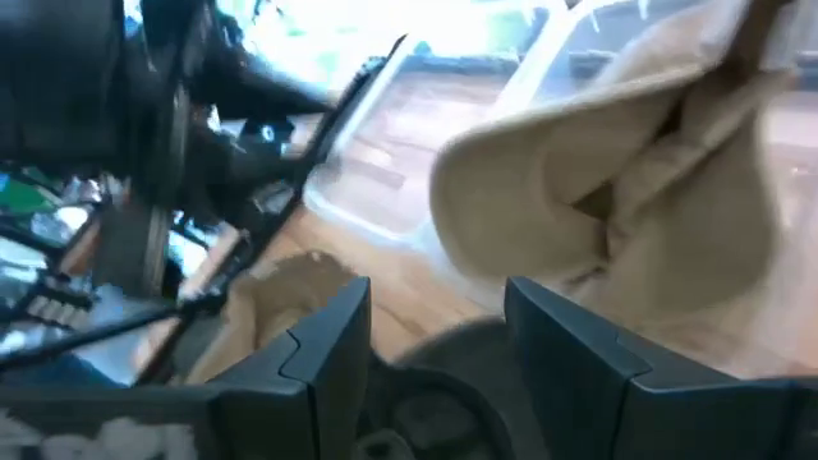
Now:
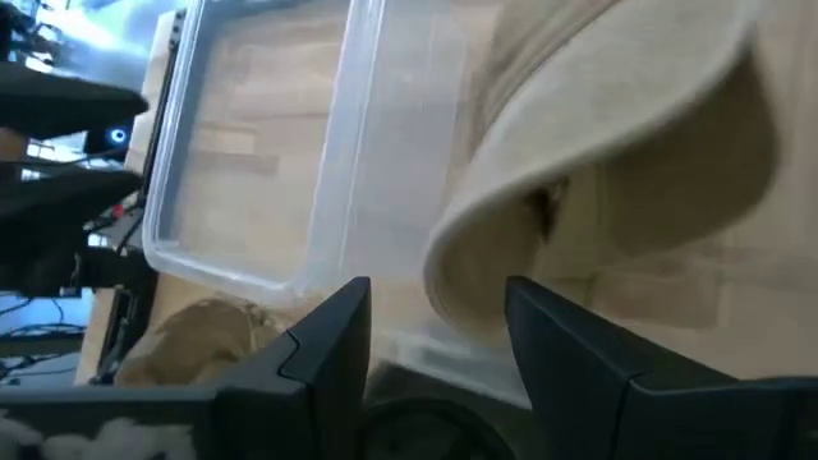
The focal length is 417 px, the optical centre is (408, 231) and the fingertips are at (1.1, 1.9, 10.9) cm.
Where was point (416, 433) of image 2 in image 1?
[437, 409]
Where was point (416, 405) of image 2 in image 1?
[447, 383]
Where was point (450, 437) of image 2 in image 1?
[466, 419]
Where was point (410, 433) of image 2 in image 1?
[433, 407]
